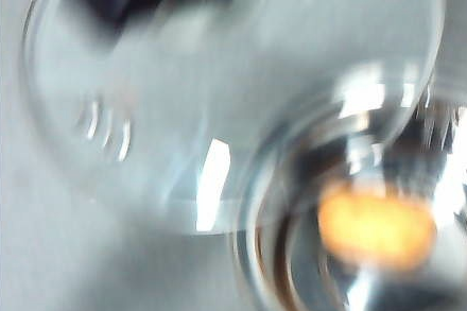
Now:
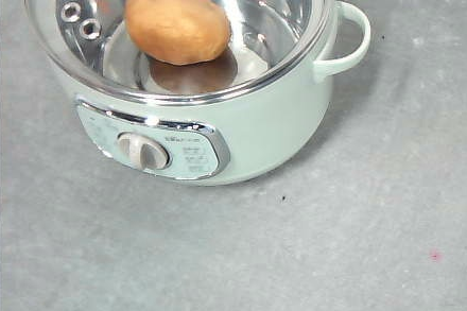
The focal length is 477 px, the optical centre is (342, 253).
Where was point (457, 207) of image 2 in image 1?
out of view
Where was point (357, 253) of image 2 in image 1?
out of view
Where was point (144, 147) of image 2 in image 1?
out of view
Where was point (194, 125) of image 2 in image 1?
out of view
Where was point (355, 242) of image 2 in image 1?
out of view
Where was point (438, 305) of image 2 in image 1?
out of view
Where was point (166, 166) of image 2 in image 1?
out of view
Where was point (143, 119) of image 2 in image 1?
out of view
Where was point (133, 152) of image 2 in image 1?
out of view
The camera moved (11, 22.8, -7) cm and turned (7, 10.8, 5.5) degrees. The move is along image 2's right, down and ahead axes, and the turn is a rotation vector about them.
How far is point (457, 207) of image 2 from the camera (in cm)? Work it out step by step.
Same point in image 1: out of view, so can't triangulate
Estimated depth ≈ 48.8 cm
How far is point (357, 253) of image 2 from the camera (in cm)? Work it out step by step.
Same point in image 1: out of view, so can't triangulate
Estimated depth ≈ 46.2 cm
